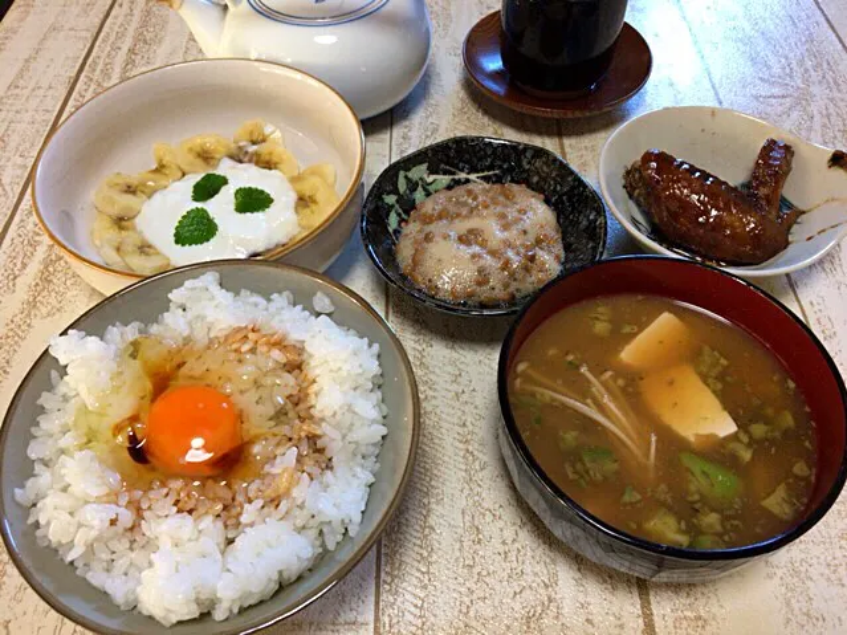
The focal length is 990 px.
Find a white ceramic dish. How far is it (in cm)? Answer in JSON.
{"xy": [180, 118], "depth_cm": 45.5}
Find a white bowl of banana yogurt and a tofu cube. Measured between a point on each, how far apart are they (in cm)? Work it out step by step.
White bowl of banana yogurt: at (202, 171), depth ≈ 44.4 cm
Tofu cube: at (685, 403), depth ≈ 33.6 cm
Gap across the image ≈ 21.0 cm
Depth gap = 44.4 - 33.6 = 10.8 cm
Straight-line distance = √(gap across the image² + depth gap²) = √(21.0² + 10.8²) = 23.6 cm
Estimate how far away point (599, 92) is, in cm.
46.3
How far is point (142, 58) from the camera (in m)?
0.519
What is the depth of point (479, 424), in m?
0.368
